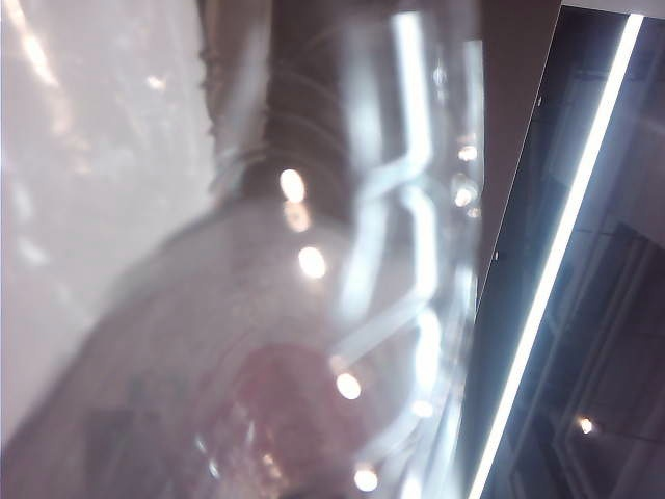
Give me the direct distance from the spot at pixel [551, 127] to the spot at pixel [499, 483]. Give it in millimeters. 3248 mm or so.
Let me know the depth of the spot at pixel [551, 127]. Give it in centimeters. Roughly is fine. Looks like 337 cm.
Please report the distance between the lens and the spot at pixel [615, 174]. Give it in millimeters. The spot at pixel [615, 174] sits about 3255 mm away.
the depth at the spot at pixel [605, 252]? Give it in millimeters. Around 3401 mm.
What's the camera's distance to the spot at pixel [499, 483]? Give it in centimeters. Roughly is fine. Approximately 445 cm.
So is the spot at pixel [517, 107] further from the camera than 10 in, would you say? Yep
